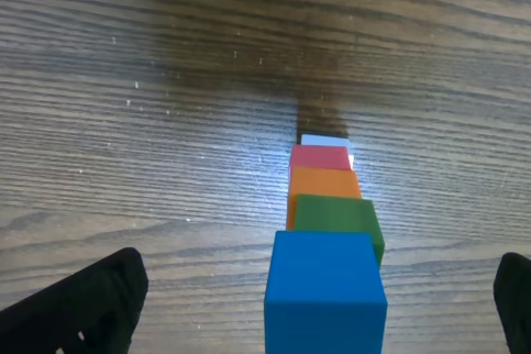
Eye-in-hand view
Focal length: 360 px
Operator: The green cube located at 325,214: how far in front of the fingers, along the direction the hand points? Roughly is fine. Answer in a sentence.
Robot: Measured along the approach axis, the fingertips are short of the green cube located at 325,214 by 2 centimetres.
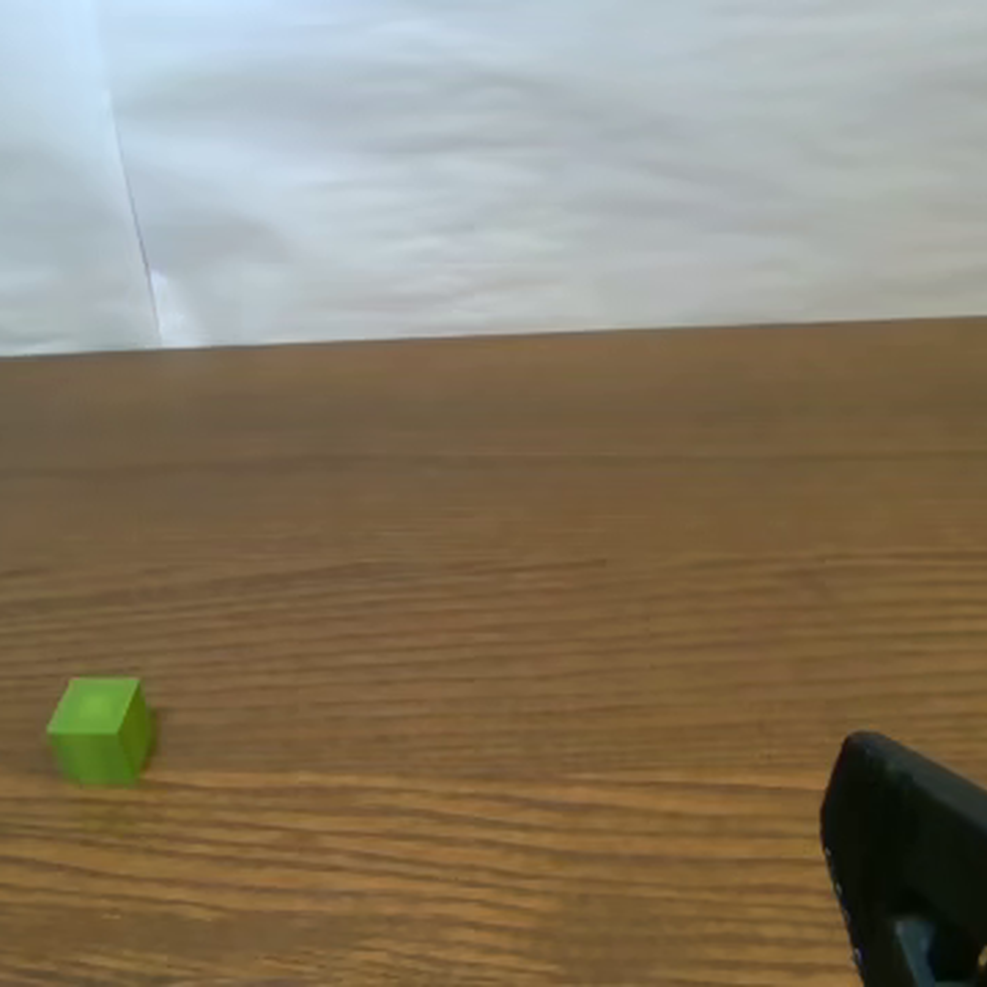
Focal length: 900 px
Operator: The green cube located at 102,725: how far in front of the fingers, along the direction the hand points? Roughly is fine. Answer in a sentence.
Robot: Measured along the approach axis, the fingertips are short of the green cube located at 102,725 by 14 centimetres.
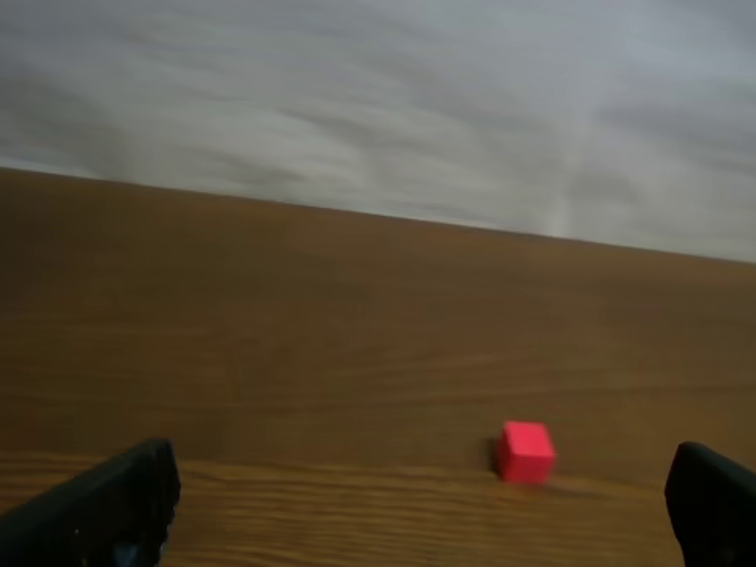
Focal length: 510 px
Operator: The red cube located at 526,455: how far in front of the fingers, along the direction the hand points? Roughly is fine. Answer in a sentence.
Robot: Measured along the approach axis, the fingertips are short of the red cube located at 526,455 by 16 centimetres.
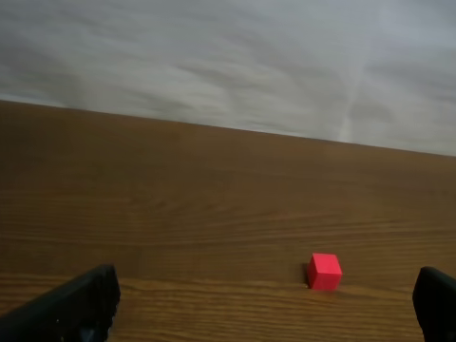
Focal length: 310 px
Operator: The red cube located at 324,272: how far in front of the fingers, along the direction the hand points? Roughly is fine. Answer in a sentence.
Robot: Measured along the approach axis, the fingertips are short of the red cube located at 324,272 by 16 centimetres.
